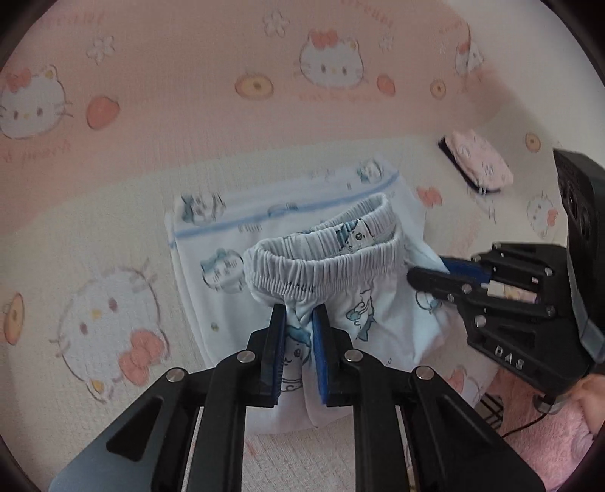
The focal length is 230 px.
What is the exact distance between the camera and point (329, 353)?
8.2 cm

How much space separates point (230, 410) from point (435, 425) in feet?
0.190

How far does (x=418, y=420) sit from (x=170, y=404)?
75 millimetres

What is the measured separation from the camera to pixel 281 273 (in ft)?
0.388

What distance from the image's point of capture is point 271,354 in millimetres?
81

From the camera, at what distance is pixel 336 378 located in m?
0.069

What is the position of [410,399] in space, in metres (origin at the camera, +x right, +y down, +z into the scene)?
(0.037, 0.050, 0.061)

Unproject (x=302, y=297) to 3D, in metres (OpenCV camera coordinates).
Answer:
(0.001, 0.024, 0.122)

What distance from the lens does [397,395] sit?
2.47 inches

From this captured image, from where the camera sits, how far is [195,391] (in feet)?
0.200

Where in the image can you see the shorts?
(360,303)

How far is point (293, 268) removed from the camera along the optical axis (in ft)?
0.386

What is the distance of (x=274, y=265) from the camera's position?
11.9cm

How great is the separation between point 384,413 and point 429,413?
0.016 meters

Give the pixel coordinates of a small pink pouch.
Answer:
[478,164]
